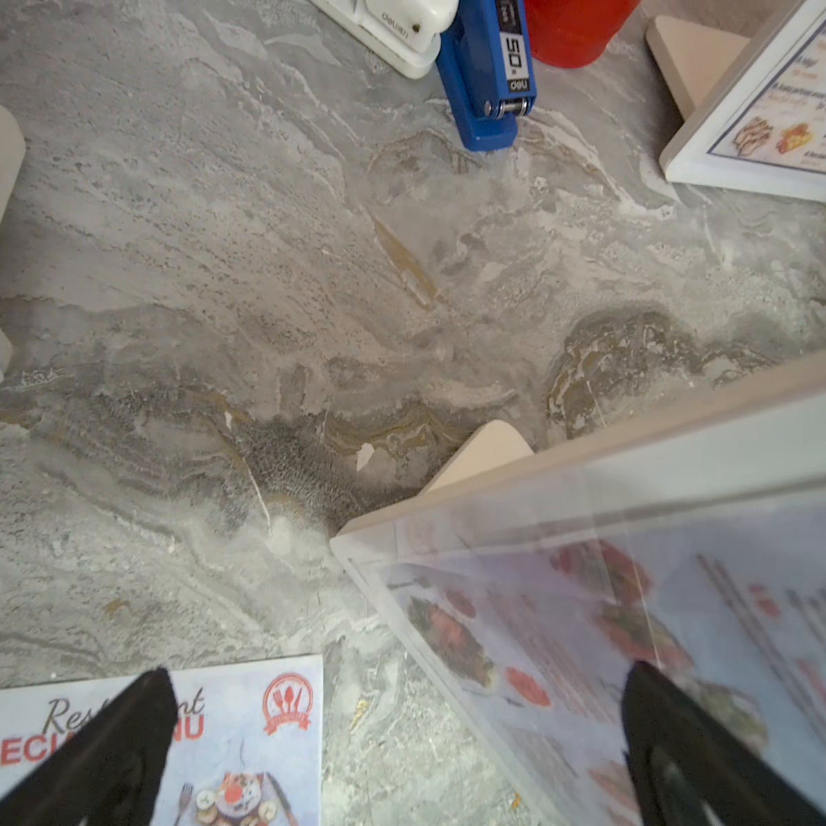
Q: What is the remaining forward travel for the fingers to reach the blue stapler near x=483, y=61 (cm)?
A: 21.0 cm or so.
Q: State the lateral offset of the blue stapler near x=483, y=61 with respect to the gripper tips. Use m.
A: Estimate: 0.042 m to the right.
